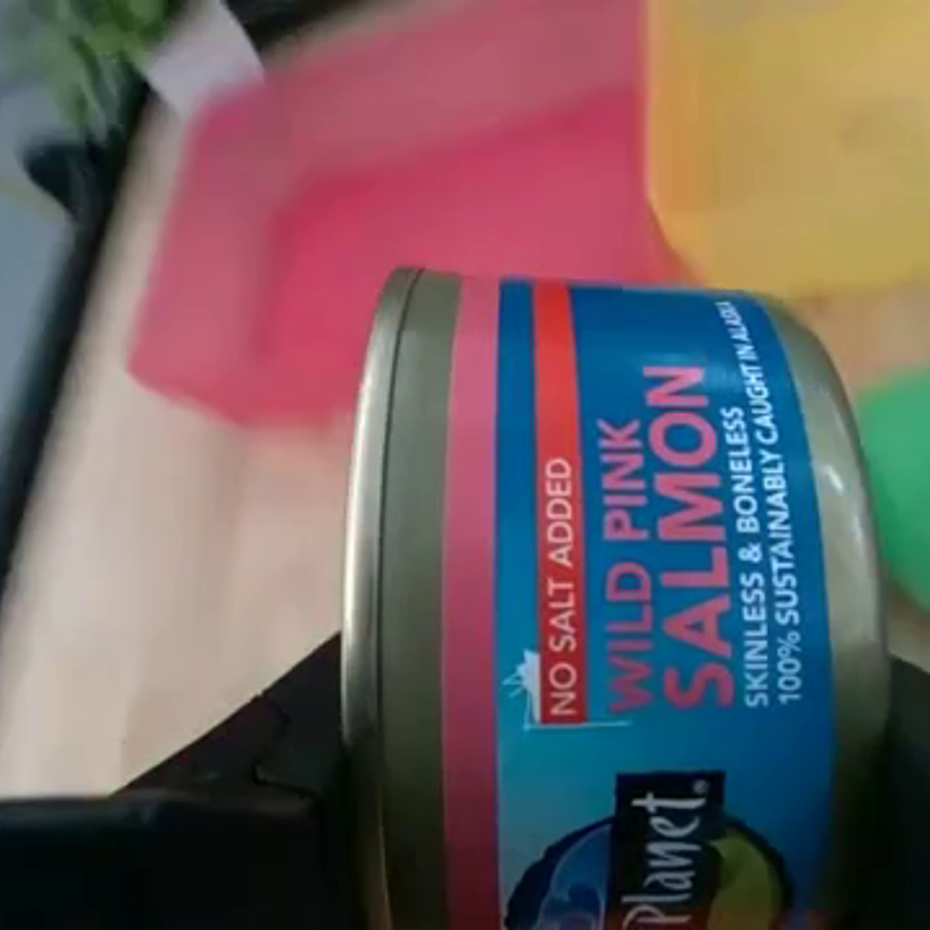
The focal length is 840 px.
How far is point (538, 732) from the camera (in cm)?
6.5
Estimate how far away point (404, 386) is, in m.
0.074
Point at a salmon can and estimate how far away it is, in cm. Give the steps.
Location: (605, 621)
Opposite edges: (347, 600), (879, 600)
Apparent span = 879 - 347 = 532 px
Physical span ≈ 4.4 cm
Distance from the camera = focal length × physical span / apparent span = 840 × 4.4 / 532 = 6.9 cm
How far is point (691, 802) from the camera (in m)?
0.066
